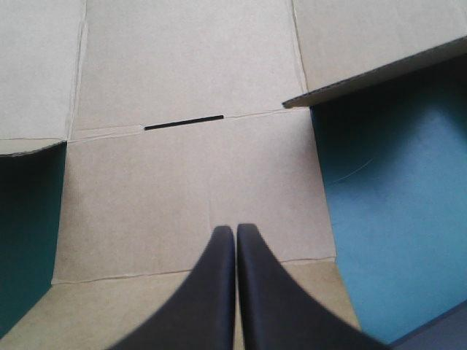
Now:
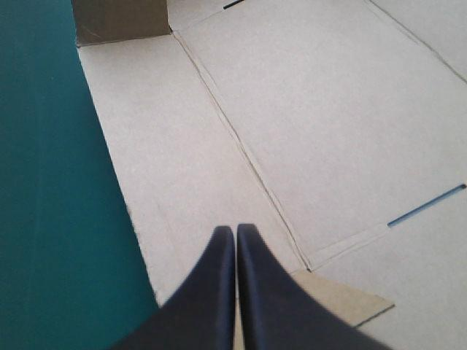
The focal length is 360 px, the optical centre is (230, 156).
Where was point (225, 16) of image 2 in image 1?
out of view
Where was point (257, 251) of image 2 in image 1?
on the gripper
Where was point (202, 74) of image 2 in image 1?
out of view
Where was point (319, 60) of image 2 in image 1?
out of view
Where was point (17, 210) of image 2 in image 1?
out of view
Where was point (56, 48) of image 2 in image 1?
out of view
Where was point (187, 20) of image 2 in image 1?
out of view
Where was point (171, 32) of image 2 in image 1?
out of view
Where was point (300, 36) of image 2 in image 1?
out of view
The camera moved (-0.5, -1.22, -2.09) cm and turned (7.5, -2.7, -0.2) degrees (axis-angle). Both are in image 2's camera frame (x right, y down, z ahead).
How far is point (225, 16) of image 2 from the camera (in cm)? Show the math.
Same point in image 1: out of view, so can't triangulate
Depth by eye ≈ 35.5 cm
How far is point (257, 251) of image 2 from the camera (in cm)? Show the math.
Same point in image 1: it moves with the camera, so can't triangulate
Depth by eye ≈ 9.5 cm
